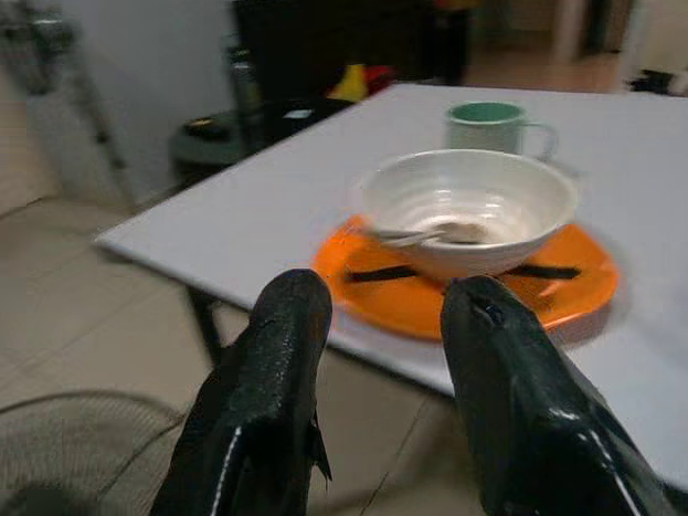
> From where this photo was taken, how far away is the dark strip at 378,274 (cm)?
35.9 cm
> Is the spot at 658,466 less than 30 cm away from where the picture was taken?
yep
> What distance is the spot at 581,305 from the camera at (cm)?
30.4 cm
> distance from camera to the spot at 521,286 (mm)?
340 mm
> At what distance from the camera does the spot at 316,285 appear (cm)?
8.7 cm
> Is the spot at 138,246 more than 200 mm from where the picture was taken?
yep
